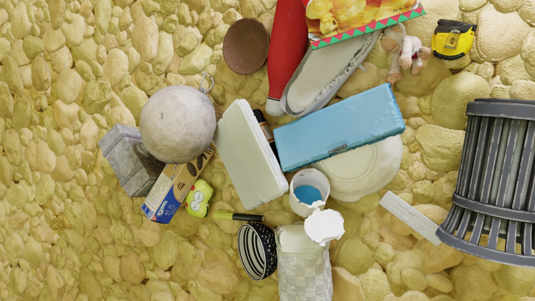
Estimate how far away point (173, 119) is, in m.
0.772
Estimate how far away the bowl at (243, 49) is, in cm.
80.8
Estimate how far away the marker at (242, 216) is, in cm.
87.9
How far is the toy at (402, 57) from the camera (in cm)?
66.9
